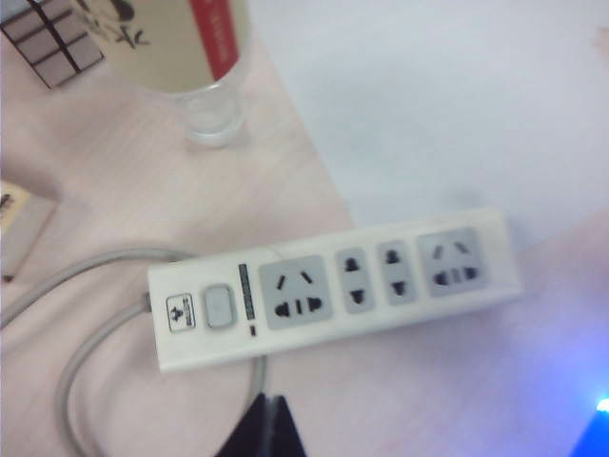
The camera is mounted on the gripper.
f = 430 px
what is distance of the surface at (82, 225) to the camera
Use a full sentence.
Answer:
The surface at (82, 225) is at a depth of 26.4 cm.
Camera distance of the surface at (70, 379)? Use a full sentence.
Answer:
The range from the camera to the surface at (70, 379) is 23.6 cm.
How far away from the viewer does the surface at (546, 254) sit? Use a full sentence.
Answer:
The estimated depth of the surface at (546, 254) from the camera is 27.9 cm.
depth from camera for the surface at (102, 112)
Use a full sentence.
Answer:
The surface at (102, 112) lies at roughly 27.6 cm from the camera.
Tell me the distance from the viewpoint to the surface at (568, 96). Use a full sentence.
Answer:
From where the picture was taken, the surface at (568, 96) is about 29.9 cm away.
